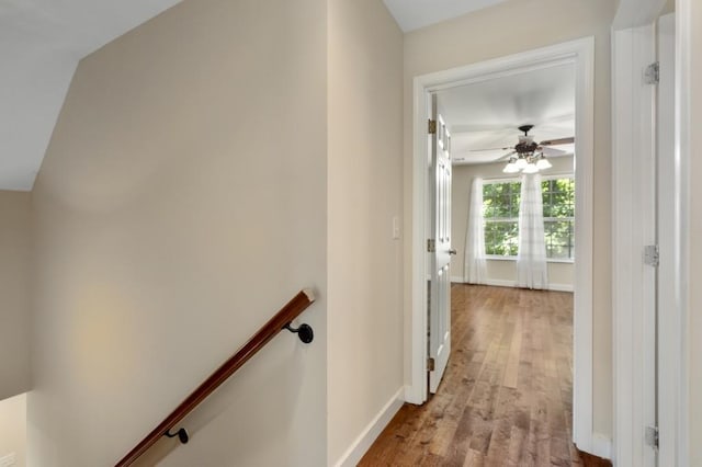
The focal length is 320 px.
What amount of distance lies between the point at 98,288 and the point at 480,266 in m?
6.34

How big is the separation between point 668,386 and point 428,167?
1.60 m

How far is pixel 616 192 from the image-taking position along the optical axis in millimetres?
1534

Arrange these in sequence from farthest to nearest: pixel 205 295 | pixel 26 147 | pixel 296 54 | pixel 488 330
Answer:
pixel 488 330
pixel 26 147
pixel 205 295
pixel 296 54

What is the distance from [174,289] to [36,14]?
184 cm

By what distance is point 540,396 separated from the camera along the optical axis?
2.30 metres

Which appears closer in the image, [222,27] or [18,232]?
[222,27]

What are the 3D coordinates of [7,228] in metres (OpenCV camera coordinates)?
(-3.05, -0.04, 2.82)

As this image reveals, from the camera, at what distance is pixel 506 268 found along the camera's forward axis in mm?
6547

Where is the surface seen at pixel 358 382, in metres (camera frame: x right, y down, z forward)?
(0.04, 0.78, 1.66)

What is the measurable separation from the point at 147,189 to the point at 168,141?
0.35m

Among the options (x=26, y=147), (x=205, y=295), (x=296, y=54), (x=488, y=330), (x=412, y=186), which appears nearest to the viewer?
(x=296, y=54)

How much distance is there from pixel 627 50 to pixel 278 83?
5.49ft

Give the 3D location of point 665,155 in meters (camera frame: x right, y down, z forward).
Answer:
(1.37, -0.34, 1.38)

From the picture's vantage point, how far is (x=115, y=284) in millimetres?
2223

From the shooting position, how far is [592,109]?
1.65m

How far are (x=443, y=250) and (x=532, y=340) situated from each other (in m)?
1.81

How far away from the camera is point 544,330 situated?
148 inches

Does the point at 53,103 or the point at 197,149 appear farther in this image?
the point at 53,103

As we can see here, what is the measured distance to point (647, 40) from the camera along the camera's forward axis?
4.83 ft

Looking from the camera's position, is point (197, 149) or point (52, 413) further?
point (52, 413)

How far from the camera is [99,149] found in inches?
92.1

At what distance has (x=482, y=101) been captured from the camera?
10.7 ft
